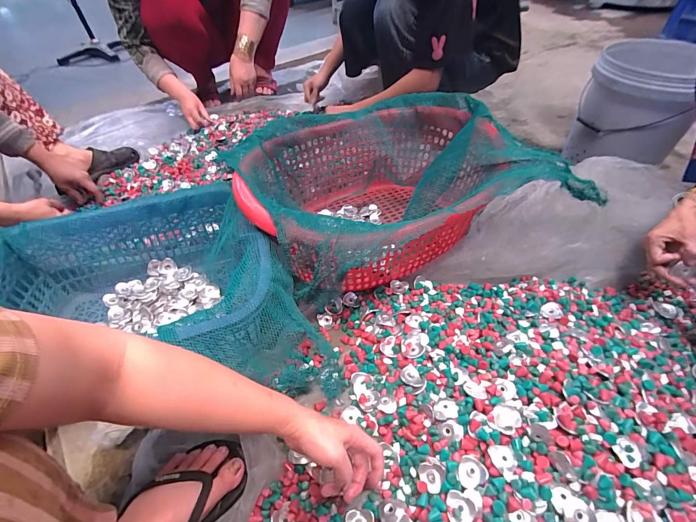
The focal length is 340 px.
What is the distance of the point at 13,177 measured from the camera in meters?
0.876

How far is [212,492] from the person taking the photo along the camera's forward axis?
0.432 metres

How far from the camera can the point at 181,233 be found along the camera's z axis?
703 mm

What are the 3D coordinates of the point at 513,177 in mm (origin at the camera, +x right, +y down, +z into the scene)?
(279, -140, 569)

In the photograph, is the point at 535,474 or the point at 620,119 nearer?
the point at 535,474

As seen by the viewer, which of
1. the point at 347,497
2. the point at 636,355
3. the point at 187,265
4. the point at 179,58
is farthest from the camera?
the point at 179,58

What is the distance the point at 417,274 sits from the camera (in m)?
0.686

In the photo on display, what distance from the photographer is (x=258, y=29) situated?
1.080m

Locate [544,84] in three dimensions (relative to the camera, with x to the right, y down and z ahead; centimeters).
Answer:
(94.0, -84.5, 161.8)

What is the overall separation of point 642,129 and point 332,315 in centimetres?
96.3

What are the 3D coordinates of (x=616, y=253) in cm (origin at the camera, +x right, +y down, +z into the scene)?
(55.7, -1.6, 70.0)

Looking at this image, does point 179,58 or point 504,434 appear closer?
point 504,434

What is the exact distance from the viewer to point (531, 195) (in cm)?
77.9

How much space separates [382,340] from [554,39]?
7.952 ft

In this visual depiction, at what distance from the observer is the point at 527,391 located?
47.5cm

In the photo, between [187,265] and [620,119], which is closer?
[187,265]

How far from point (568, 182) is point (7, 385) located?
72.9 cm

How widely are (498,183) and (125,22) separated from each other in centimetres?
118.6

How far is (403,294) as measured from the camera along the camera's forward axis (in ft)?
2.160

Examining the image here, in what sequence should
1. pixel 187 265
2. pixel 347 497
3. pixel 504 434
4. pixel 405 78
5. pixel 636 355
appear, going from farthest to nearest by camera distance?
pixel 405 78, pixel 187 265, pixel 636 355, pixel 504 434, pixel 347 497

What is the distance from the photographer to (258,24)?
3.496ft

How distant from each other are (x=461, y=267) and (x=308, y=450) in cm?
43.9

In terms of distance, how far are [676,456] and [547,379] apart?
0.154m
